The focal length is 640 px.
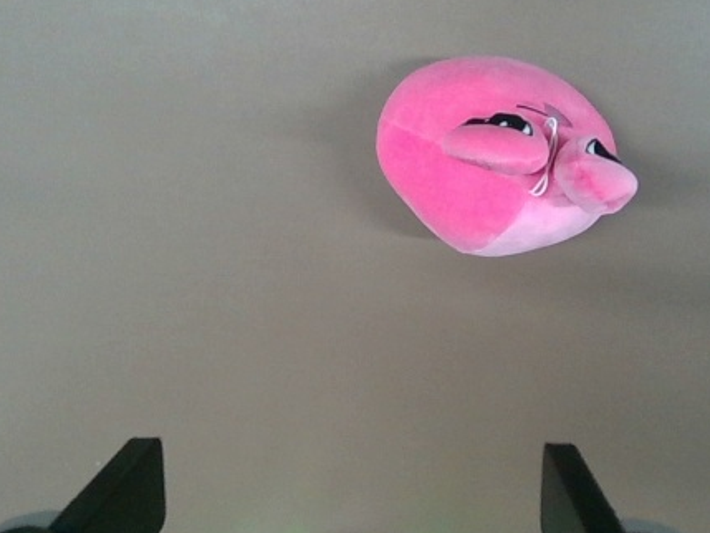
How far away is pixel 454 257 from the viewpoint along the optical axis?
22.65 inches

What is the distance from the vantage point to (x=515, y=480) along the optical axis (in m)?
0.64

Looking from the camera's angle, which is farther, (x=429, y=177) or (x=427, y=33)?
(x=427, y=33)

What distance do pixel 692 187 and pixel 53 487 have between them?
2.317 ft

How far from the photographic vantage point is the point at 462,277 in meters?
0.58

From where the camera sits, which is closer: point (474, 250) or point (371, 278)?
point (474, 250)

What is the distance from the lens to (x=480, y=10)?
0.51 m

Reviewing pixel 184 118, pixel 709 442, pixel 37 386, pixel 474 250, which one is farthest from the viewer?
pixel 37 386

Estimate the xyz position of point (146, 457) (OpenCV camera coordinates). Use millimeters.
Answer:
(-46, 42, 147)

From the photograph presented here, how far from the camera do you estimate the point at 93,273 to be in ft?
2.04

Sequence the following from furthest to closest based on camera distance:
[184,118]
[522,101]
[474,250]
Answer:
[184,118] → [474,250] → [522,101]

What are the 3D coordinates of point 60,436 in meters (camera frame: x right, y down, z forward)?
(-0.305, 0.175, 0.689)

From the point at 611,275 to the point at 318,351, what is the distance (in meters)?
0.28

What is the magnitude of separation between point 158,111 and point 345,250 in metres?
0.20

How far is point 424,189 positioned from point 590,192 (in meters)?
0.12

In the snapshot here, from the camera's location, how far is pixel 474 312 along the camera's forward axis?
59.0 centimetres

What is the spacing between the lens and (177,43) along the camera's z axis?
544 millimetres

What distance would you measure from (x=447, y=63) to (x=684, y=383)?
1.231 feet

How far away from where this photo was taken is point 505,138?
0.37 meters

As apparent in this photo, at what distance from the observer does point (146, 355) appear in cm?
64.5

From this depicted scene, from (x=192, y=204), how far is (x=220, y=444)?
0.25 m

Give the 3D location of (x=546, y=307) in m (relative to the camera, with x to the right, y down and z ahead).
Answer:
(0.176, 0.037, 0.580)

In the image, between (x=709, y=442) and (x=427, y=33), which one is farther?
(x=709, y=442)
